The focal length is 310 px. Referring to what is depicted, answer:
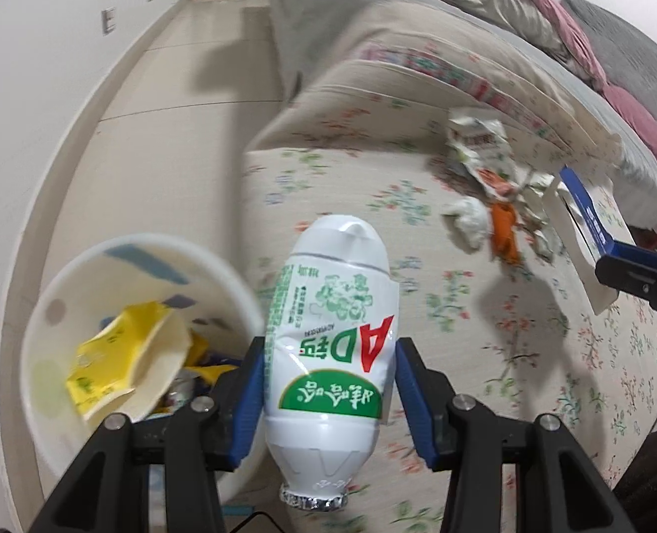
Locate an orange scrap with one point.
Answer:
(502,230)

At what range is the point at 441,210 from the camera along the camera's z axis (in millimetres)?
230

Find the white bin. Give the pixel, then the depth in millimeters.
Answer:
(110,305), 208 millimeters

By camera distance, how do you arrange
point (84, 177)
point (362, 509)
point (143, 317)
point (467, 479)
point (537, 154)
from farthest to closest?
point (84, 177) → point (537, 154) → point (143, 317) → point (362, 509) → point (467, 479)

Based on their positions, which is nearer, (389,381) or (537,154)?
(389,381)

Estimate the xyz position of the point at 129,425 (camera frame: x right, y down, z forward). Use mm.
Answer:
(-56, 44, 63)

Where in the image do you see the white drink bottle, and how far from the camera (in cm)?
[331, 325], 10.9 cm

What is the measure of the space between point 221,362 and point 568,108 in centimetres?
49.5

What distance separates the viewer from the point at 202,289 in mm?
223

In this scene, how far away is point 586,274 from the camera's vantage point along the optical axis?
14.8cm

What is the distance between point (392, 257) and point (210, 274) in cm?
11.6

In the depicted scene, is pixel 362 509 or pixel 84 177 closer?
pixel 362 509

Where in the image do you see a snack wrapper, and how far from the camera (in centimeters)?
(477,141), 24.5 centimeters

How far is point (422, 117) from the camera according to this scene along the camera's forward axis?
231mm

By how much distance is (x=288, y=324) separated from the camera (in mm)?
109

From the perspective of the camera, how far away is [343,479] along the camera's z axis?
0.294 ft

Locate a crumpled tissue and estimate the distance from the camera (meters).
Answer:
[465,215], 0.209 meters

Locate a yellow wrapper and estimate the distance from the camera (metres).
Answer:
(115, 354), 0.189 metres

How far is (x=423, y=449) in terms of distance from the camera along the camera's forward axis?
71 millimetres

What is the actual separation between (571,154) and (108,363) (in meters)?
0.594

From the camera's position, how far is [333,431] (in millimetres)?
91

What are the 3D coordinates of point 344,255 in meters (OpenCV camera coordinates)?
(0.006, -0.004, 0.118)

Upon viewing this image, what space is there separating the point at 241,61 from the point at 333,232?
3.735 feet
